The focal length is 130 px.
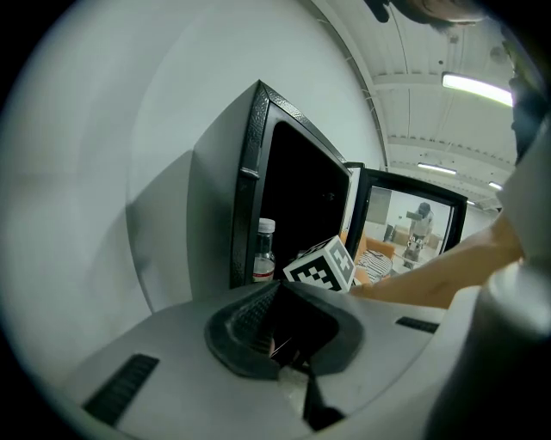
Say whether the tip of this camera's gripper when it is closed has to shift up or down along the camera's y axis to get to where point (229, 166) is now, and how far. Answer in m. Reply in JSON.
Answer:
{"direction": "up", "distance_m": 0.110}

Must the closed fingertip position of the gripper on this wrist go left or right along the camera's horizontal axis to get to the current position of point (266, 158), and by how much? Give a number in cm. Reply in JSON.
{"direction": "left", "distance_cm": 2.1}

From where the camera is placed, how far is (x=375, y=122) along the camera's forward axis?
6.373 ft

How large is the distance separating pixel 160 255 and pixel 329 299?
1.678ft

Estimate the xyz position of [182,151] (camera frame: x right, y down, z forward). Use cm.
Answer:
(-29.7, -20.4, 32.9)

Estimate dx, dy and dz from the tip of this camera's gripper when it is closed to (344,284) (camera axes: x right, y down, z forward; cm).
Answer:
(7.2, 2.8, 2.7)

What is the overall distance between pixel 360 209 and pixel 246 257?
0.347m

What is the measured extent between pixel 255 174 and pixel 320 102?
1.002 metres

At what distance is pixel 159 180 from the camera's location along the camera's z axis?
30.4cm

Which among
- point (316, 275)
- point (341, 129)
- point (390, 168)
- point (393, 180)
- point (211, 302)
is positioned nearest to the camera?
point (211, 302)

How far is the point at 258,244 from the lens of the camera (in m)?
0.231

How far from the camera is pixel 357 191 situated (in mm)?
346

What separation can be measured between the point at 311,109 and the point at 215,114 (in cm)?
61.2

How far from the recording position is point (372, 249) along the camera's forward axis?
1625 millimetres

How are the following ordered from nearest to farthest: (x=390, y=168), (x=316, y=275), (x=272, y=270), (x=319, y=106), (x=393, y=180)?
(x=316, y=275)
(x=272, y=270)
(x=393, y=180)
(x=319, y=106)
(x=390, y=168)

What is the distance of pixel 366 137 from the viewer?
5.207 feet

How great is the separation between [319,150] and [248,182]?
16.2 cm

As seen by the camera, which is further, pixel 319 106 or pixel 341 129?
pixel 341 129

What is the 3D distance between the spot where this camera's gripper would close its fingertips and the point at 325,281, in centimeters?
6.7

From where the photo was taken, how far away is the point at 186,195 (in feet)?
1.217

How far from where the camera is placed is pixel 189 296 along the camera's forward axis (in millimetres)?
432

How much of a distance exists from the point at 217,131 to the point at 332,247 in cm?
24.5

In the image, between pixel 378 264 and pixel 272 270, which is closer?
pixel 272 270

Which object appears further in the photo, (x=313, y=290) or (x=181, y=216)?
(x=181, y=216)

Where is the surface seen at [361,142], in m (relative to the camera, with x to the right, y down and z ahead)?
(1.105, -0.996, 1.431)

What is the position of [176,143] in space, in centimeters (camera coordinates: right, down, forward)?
(-31.0, -22.6, 30.9)

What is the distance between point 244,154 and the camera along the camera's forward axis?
0.396 ft
